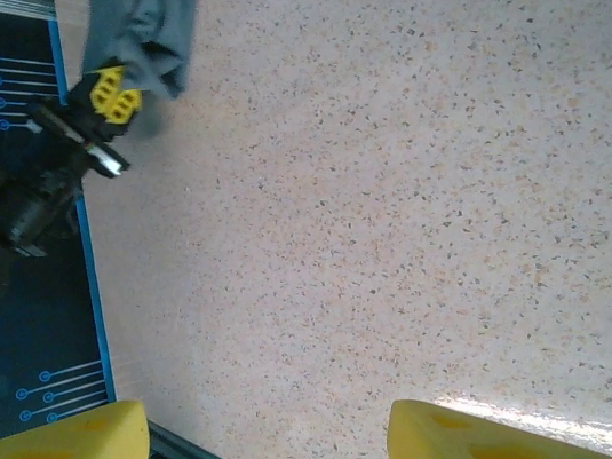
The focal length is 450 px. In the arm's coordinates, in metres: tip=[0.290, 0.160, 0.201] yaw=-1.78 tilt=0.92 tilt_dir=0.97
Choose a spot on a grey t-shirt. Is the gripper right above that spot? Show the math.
Grey t-shirt: at (140, 22)
Spot straight below the gripper: (575, 286)
Error right in the picture ≈ -0.350 m
Error up in the picture ≈ 0.205 m
Picture right, in the arm's axes = (cos(yaw), sin(yaw)) = (cos(-1.78), sin(-1.78)) = (-0.208, -0.978)
Picture up, in the arm's axes = (-sin(yaw), cos(yaw)) = (0.978, -0.208)
Move = error right · picture right + error up · picture up = -0.350 · (-0.208, -0.978) + 0.205 · (0.978, -0.208) = (0.273, 0.300) m
New position = tip + move = (0.290, 0.160) + (0.273, 0.300) = (0.563, 0.460) m
Distance to move = √(0.273² + 0.300²) = 0.406 m
Lined up (within 0.02 m)? 0.406 ≥ 0.02, so no
